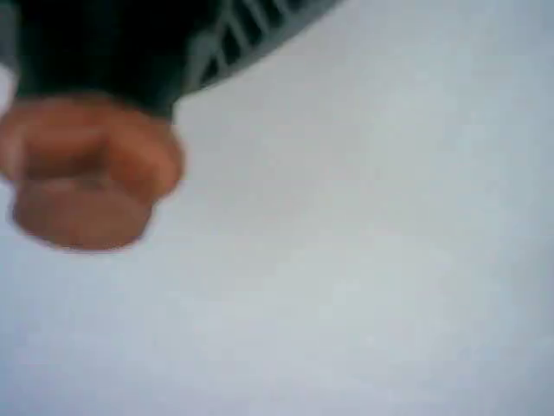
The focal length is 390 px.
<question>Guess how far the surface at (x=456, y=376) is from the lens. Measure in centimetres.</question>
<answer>~18.2 centimetres</answer>
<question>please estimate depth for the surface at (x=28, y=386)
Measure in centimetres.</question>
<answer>~18.4 centimetres</answer>
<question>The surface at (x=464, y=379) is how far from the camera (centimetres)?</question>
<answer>~18.1 centimetres</answer>
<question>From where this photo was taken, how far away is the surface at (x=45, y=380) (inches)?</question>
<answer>~7.3 inches</answer>
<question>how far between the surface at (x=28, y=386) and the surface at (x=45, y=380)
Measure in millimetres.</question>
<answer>~8 millimetres</answer>
